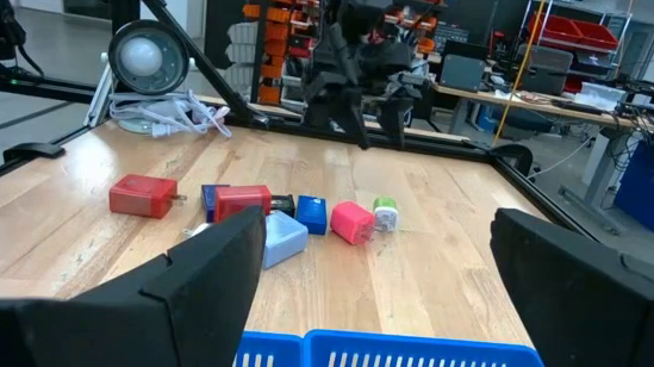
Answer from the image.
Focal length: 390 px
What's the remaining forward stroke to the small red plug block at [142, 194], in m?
Projected onto the approach axis, the distance from the fingertips to the small red plug block at [142, 194] comes to 0.267 meters.
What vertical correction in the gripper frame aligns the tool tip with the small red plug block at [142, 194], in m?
The up/down move of the end effector in its own frame that lines it up with the small red plug block at [142, 194] is 0.128 meters down.
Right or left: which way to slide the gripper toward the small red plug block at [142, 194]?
The small red plug block at [142, 194] lies to the gripper's left.
